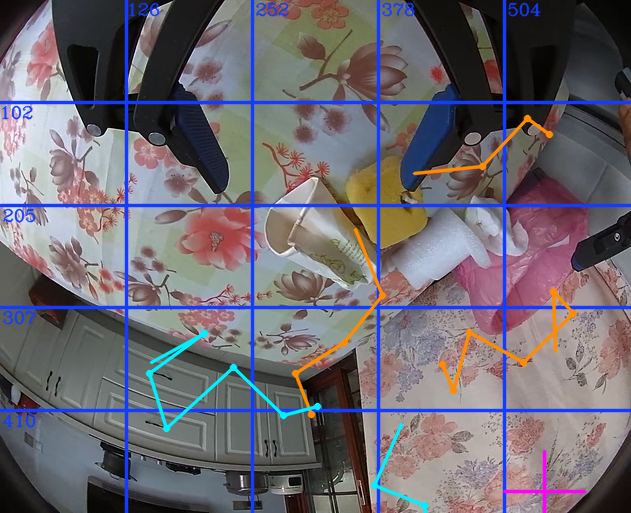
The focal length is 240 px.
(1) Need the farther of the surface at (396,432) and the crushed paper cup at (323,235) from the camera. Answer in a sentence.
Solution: Of the surface at (396,432) and the crushed paper cup at (323,235), the camera is farther from the surface at (396,432).
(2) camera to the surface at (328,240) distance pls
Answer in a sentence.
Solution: From the viewpoint of this photo, the surface at (328,240) is 19.3 cm away.
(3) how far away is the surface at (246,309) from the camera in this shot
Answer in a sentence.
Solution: The surface at (246,309) lies at roughly 27.3 cm from the camera.
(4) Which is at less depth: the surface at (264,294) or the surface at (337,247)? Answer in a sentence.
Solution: The surface at (264,294) and the surface at (337,247) differ in depth, and the closer of them is the surface at (337,247).
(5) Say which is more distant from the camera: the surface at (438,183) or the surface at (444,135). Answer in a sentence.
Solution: Given the surface at (438,183) and the surface at (444,135), the farther one from the lens is the surface at (438,183).
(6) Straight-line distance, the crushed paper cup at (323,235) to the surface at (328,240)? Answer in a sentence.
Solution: Taking depth into account, the crushed paper cup at (323,235) and the surface at (328,240) are 0.6 cm apart.
